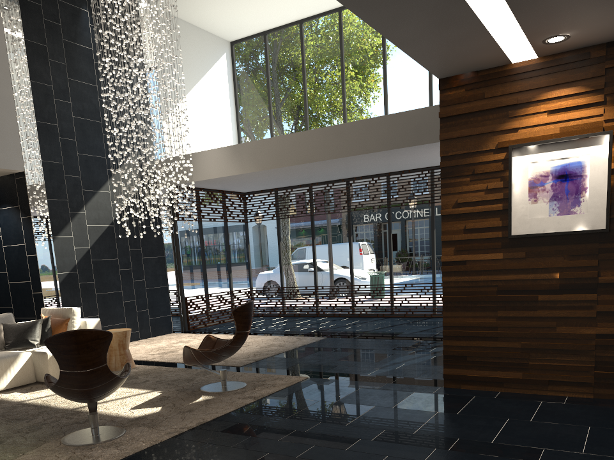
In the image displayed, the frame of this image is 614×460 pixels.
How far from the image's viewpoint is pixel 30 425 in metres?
4.64

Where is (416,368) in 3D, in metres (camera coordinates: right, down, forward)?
(1.25, 1.55, 6.10)

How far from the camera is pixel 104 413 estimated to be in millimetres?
4879

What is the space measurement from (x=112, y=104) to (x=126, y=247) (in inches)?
92.3

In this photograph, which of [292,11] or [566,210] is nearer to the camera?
[566,210]

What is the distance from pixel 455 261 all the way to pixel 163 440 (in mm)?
3034

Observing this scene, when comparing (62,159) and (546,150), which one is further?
(62,159)

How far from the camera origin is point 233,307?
39.7 ft

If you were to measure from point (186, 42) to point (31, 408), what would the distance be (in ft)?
27.7

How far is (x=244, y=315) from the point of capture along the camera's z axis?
18.1 ft

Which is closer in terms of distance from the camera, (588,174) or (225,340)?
(588,174)

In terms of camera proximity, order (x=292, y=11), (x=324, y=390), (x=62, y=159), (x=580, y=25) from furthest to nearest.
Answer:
1. (x=292, y=11)
2. (x=62, y=159)
3. (x=324, y=390)
4. (x=580, y=25)

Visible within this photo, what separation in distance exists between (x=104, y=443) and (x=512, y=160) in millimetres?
4066

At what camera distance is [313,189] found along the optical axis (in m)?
12.0

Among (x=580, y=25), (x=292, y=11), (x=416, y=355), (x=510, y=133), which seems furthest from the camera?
(x=292, y=11)

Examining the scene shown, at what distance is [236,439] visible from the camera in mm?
3939

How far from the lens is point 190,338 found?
31.6ft

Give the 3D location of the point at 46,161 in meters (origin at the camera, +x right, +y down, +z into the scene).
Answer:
(-3.92, -0.99, 8.74)

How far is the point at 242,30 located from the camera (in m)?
12.5

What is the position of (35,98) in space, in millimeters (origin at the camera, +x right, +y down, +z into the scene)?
(-4001, -1877, 8744)

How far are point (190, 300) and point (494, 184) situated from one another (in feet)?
24.0

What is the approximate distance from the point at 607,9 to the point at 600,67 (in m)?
0.72

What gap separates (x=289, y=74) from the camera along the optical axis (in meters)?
12.3
